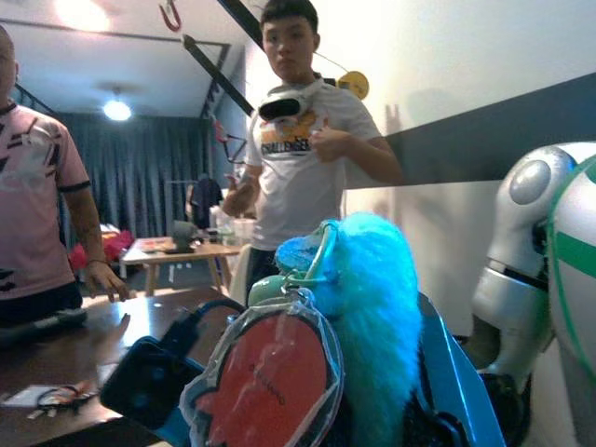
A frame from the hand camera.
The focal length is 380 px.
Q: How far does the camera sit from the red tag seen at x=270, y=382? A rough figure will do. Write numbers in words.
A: seven centimetres
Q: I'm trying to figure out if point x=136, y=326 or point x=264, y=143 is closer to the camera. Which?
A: point x=136, y=326
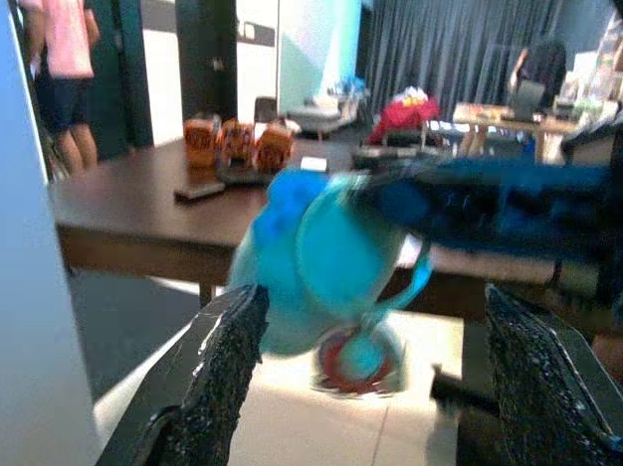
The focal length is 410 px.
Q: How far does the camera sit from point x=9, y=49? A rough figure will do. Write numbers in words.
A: thirty-one centimetres
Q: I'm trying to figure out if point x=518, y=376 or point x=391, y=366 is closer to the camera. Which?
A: point x=518, y=376
